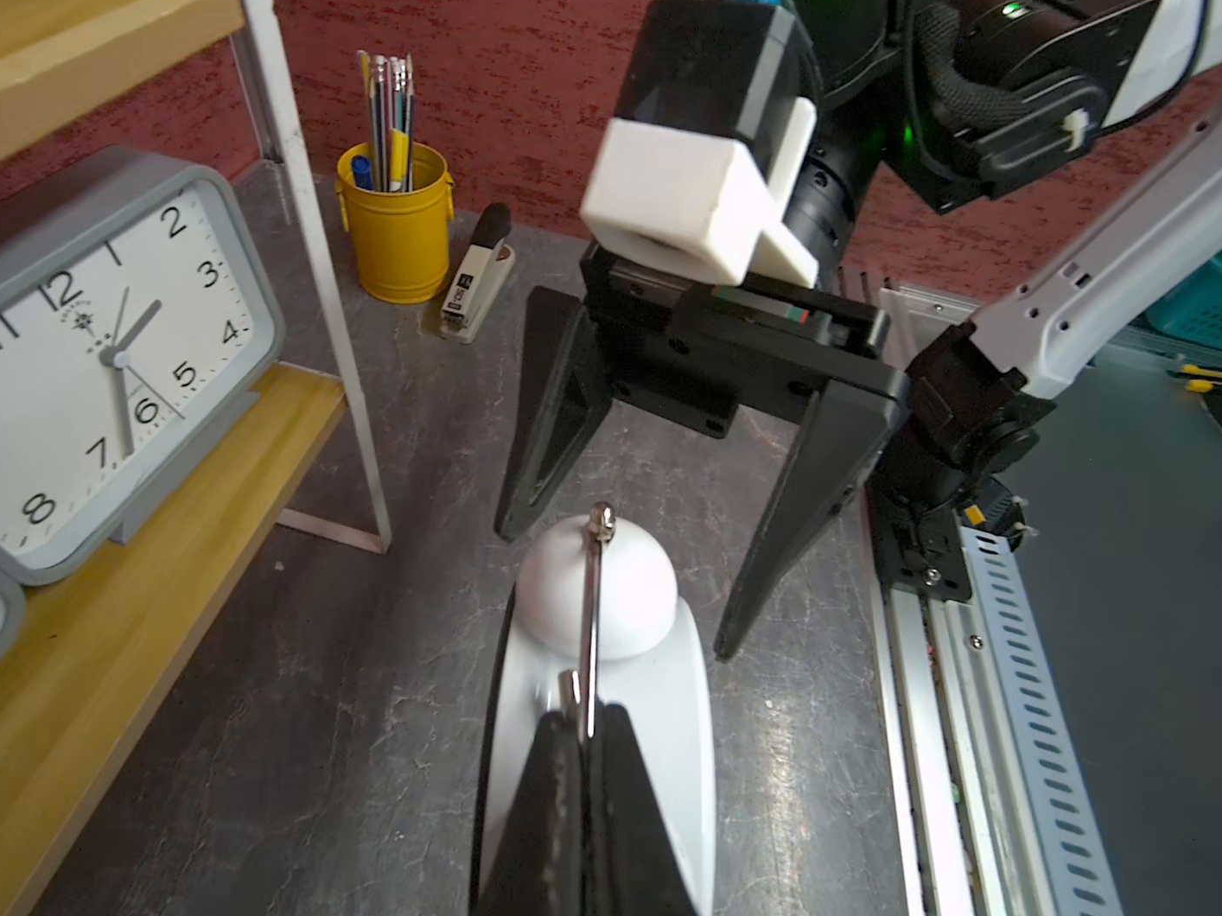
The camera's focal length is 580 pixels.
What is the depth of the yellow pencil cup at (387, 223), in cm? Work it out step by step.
Actual span ≈ 9.4 cm
Endpoints: (344, 223), (448, 223)
Apparent span = 448 - 344 = 104 px
Distance = focal length · actual span / apparent span = 580 · 9.4 / 104 = 52.4 cm
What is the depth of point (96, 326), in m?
0.221
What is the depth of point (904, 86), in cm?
20.6
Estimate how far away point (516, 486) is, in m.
0.193
